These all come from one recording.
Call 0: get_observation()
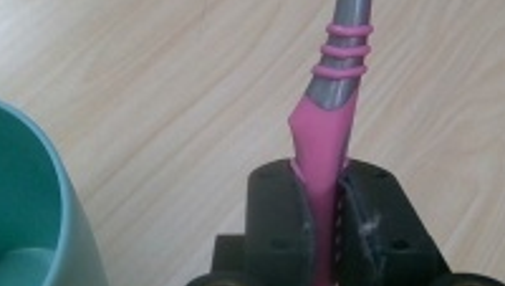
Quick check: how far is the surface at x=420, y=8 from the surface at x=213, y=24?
12.2 centimeters
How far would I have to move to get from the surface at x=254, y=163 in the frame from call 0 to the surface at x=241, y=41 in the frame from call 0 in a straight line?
7.7 centimeters
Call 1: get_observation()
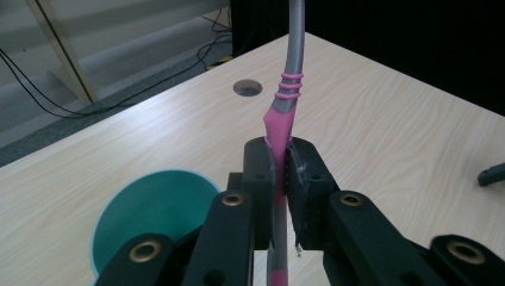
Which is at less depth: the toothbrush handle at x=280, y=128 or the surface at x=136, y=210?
the toothbrush handle at x=280, y=128
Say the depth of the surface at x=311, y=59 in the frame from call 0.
29.8 centimeters
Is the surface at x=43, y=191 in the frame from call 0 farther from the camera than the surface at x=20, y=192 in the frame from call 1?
no
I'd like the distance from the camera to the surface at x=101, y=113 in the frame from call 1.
141.1 centimeters
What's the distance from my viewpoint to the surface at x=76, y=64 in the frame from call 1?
127.7 centimeters
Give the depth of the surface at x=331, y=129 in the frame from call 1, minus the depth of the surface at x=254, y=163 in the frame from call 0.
11.9 centimeters
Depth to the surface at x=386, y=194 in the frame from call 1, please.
30.6 centimeters
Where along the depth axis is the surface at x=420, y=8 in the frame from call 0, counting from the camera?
32.4 centimeters
